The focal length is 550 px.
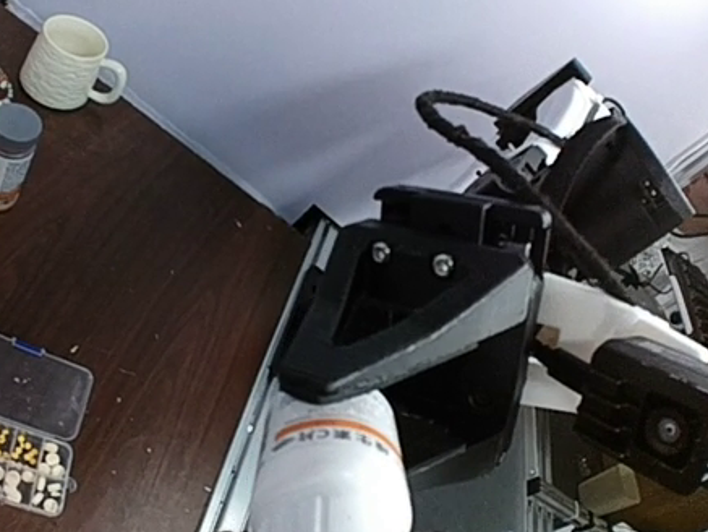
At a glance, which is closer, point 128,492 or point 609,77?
point 128,492

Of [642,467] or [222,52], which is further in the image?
[222,52]

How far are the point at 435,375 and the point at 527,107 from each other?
39.2 centimetres

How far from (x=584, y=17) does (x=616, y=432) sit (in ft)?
2.02

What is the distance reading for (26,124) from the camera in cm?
43.0

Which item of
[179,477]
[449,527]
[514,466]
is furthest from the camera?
[514,466]

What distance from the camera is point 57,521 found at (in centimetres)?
36.5

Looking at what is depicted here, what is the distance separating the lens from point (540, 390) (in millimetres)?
194

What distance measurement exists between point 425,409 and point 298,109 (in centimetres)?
63.0

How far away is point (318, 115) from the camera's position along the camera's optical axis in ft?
2.45

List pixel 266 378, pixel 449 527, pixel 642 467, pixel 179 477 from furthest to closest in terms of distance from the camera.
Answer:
pixel 449 527, pixel 266 378, pixel 179 477, pixel 642 467

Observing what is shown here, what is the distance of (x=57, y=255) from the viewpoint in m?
0.51

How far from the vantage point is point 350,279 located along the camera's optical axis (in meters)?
0.16

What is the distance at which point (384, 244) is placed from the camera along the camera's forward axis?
17.1 centimetres

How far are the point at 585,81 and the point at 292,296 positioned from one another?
0.44 metres

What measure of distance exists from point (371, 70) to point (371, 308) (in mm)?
586

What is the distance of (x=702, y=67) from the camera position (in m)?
0.60

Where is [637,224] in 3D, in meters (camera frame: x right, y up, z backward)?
(0.124, 0.018, -0.216)

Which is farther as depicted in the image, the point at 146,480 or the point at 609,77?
the point at 609,77

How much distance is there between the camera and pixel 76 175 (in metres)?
0.57

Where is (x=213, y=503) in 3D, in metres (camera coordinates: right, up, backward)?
(-0.132, -0.225, -0.471)

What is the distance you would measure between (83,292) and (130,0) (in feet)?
1.45

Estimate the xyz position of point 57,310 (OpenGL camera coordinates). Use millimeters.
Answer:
(-286, -42, -473)
